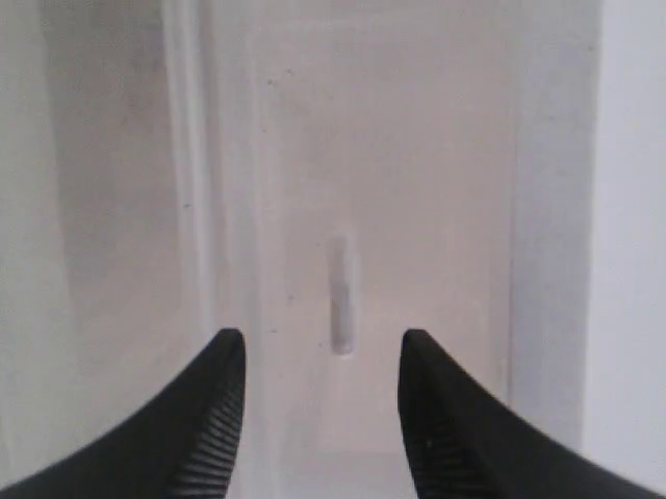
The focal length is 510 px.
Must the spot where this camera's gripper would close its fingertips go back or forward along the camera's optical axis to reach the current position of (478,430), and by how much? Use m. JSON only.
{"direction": "back", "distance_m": 0.044}

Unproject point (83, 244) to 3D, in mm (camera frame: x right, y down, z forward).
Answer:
(-67, 5, 141)

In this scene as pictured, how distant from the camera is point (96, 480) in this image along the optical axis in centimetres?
6.1

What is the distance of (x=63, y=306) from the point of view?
0.474ft

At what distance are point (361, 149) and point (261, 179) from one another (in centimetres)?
2.6

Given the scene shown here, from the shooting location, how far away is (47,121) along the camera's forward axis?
136 mm

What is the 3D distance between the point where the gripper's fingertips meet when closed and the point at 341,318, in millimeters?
17

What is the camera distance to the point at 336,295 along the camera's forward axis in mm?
134

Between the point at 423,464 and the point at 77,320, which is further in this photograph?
the point at 77,320

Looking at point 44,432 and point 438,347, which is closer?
point 438,347

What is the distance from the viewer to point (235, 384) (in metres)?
0.101

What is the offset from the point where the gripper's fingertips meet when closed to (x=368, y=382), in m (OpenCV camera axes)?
(0.010, 0.009, 0.015)

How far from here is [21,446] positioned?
0.153 meters

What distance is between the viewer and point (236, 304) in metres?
0.139

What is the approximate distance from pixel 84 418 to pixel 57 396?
0.033 feet

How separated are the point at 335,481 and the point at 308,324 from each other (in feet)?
0.144

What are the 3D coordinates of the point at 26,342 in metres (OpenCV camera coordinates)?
(-0.086, 0.033, 0.147)

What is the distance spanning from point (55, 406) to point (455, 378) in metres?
0.121

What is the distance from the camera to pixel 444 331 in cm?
12.9

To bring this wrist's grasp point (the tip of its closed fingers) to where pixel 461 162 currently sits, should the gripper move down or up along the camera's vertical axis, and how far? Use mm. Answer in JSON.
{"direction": "up", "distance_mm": 47}

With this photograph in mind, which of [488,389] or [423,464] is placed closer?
[423,464]

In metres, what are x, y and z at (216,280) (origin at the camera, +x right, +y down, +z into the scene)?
(-0.031, 0.014, 0.138)

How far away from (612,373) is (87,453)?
0.365 feet

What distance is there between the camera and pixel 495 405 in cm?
8.5

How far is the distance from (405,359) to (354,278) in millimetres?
28
